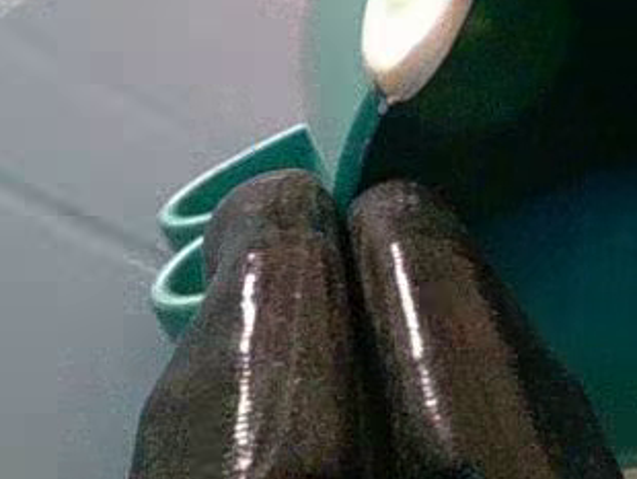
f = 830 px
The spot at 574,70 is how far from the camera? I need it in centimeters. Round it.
16cm, roughly.
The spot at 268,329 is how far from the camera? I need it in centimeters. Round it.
7cm, roughly.
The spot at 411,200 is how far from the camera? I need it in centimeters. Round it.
8cm, roughly.
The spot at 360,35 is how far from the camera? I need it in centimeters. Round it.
10cm, roughly.
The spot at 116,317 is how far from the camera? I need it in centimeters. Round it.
17cm, roughly.
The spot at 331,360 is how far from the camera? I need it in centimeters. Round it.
7cm, roughly.
